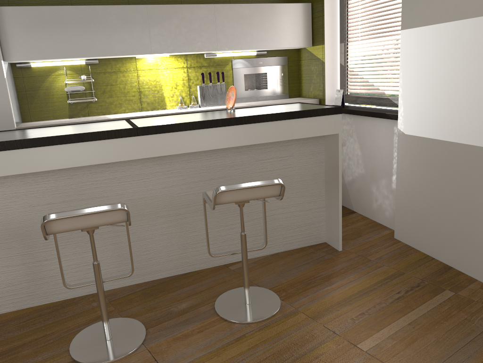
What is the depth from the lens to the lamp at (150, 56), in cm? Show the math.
Edge pixels: (135, 57), (170, 56)
Actual size across the view ≈ 35.0 cm
Apparent size = √((170 - 135)² + (57 - 56)²) = 35 px
Focal length ≈ 420 px
Depth = focal length × actual size / apparent size = 420 × 35.0 / 35 = 420.0 cm
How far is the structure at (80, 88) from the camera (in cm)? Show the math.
Edge pixels: (89, 65), (89, 101)
Actual size across the view ≈ 34.9 cm
Apparent size = 101 - 65 = 36 px
Depth = focal length × actual size / apparent size = 420 × 34.9 / 36 = 407.2 cm
